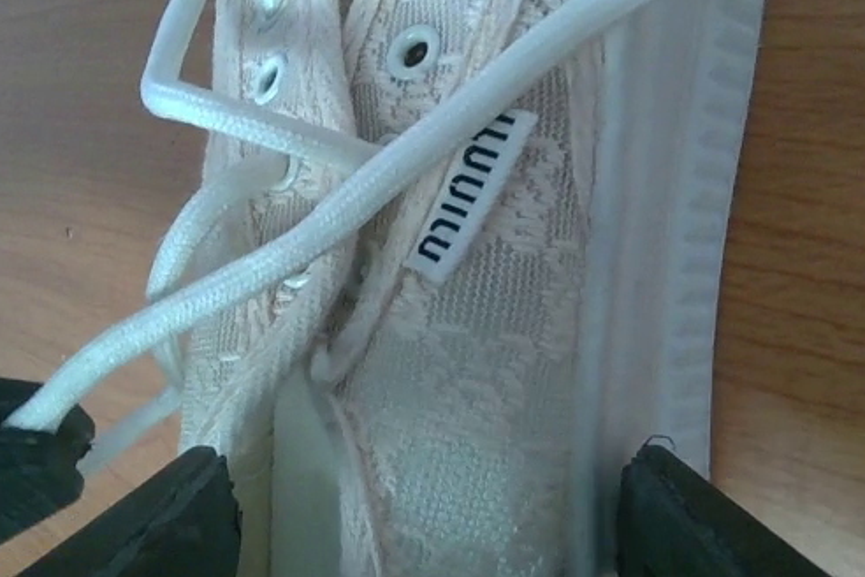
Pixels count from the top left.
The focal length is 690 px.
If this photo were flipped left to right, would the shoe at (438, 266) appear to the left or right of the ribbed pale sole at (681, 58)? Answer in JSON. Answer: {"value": "right"}
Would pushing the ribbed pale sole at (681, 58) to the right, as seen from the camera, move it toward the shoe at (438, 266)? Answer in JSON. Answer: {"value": "no"}
